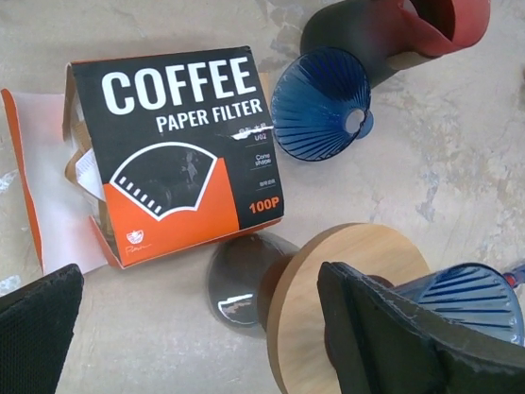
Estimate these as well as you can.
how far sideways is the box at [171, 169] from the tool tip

Left 0.031 m

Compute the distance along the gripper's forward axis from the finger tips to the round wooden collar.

0.054 m

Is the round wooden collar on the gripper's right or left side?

Right

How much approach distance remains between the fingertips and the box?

0.118 m

